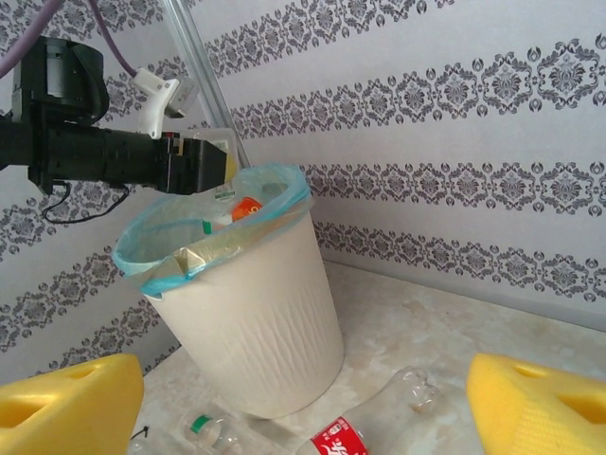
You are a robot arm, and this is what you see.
The distance from the camera to point x=457, y=196 is 55.7 centimetres.
Taking point x=297, y=350 as the reference, point x=236, y=107 is farther away by 29.9 centimetres.
Point x=72, y=273 appears at a camera distance of 66.6 centimetres.
In this image, the depth of point x=475, y=79 is roughly 45.5 centimetres.
The camera sees point x=203, y=126 at a depth of 80.9 centimetres.
The distance from the camera to point x=91, y=109 is 35.1 centimetres.
